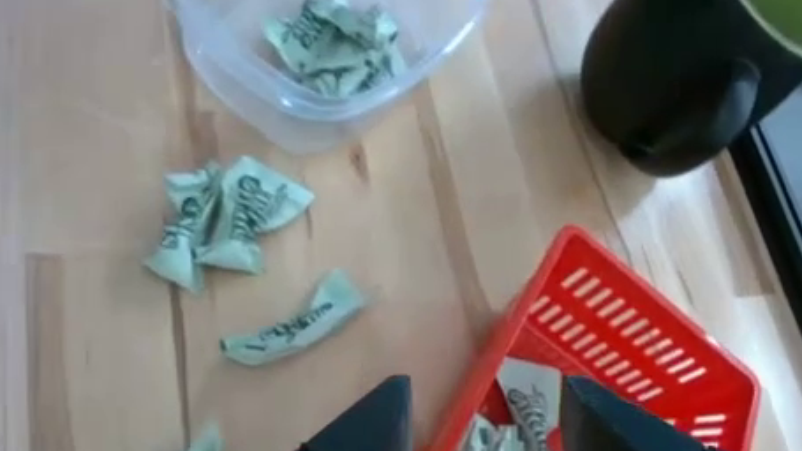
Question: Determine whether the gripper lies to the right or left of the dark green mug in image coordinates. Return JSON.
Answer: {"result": "left"}

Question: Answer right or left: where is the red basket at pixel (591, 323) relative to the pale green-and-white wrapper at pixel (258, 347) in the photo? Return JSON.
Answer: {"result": "right"}

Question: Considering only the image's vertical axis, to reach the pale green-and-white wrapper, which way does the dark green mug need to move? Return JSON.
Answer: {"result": "down"}

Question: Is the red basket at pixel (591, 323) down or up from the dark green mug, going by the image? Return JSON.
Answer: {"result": "down"}

